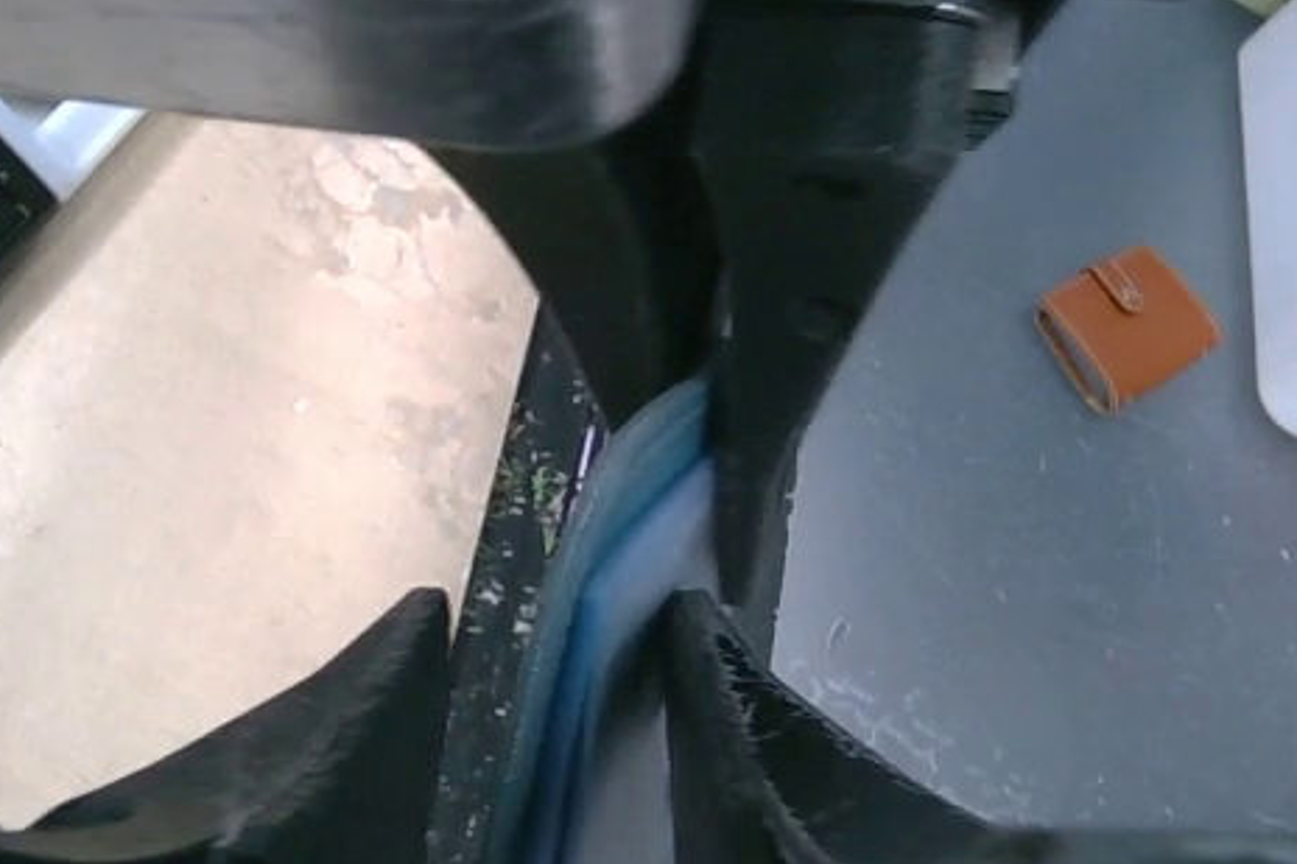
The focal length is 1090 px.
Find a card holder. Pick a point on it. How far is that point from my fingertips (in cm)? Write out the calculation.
Where the fingertips would meet: pixel (560, 617), depth ≈ 14.8 cm
Card holder: pixel (1125, 325), depth ≈ 64.1 cm
Forward = object depth − fingertip depth = 64.1 − 14.8 = 49.3 cm
Right of the fingertips ≈ 30.7 cm
Down from the fingertips ≈ -8.9 cm
Distance = √(forward² + right² + down²) = √(49.3² + 30.7² + (-8.9)²) = 58.8 cm
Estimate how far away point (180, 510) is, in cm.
48.1
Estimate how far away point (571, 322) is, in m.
0.138
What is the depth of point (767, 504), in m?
0.163
